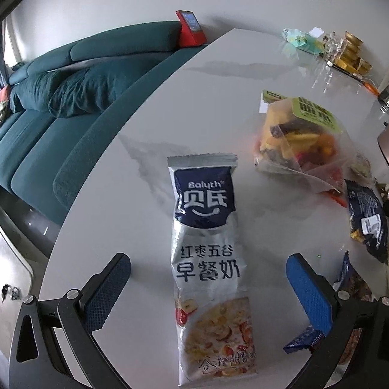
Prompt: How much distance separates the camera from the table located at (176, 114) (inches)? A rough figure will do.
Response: Relative to the camera, the table located at (176, 114) sits at a depth of 7 in.

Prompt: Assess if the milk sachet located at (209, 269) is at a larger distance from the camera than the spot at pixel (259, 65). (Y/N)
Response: N

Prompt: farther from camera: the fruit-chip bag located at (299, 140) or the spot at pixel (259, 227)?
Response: Comparing the fruit-chip bag located at (299, 140) with the spot at pixel (259, 227), the object at greater depth is the spot at pixel (259, 227).

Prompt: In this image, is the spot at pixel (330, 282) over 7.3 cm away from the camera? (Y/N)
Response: Y

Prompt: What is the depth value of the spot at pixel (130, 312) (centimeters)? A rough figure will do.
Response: The spot at pixel (130, 312) lies at roughly 9 cm from the camera.

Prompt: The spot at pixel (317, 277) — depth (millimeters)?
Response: The spot at pixel (317, 277) has a depth from the camera of 72 mm.

